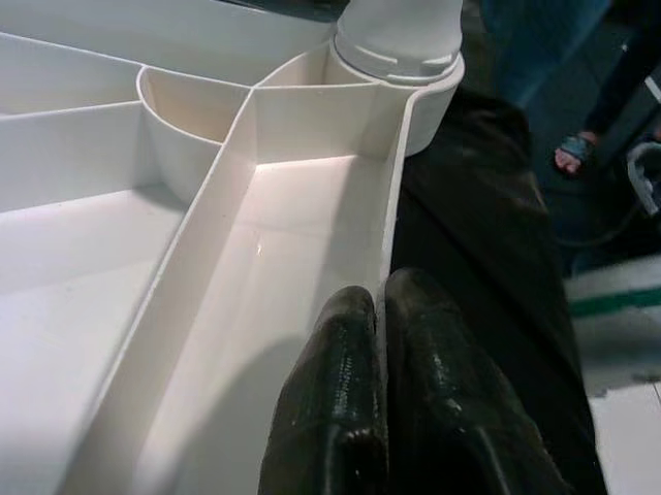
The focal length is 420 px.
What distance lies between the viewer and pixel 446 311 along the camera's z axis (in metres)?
0.073

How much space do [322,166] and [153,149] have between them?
0.235ft

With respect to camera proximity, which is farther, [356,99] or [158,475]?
[356,99]

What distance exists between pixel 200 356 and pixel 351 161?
11.2cm

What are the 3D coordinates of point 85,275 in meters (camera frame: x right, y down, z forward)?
(-0.087, 0.010, 0.145)

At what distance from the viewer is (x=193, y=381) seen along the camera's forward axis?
4.72 inches

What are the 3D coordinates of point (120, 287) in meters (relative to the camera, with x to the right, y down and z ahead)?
(-0.073, 0.013, 0.142)

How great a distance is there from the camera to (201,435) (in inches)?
4.34

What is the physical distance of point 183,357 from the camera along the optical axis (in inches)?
4.92

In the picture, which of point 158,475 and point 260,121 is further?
point 260,121

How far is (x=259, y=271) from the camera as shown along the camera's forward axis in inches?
5.83

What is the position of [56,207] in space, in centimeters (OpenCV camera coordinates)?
(-11.1, -1.6, 16.6)

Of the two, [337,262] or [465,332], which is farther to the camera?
[337,262]

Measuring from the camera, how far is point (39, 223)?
159 mm

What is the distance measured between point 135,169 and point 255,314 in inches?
3.35

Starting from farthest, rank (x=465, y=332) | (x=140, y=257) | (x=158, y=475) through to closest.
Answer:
(x=140, y=257)
(x=158, y=475)
(x=465, y=332)

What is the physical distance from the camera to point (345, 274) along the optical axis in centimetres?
15.1

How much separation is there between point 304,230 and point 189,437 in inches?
3.27

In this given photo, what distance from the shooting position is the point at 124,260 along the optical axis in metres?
0.151

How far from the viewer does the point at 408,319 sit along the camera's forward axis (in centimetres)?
7.3

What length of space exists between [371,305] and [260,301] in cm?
6.3

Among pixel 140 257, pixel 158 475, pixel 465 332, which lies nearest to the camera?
pixel 465 332

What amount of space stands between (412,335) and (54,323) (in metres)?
0.118
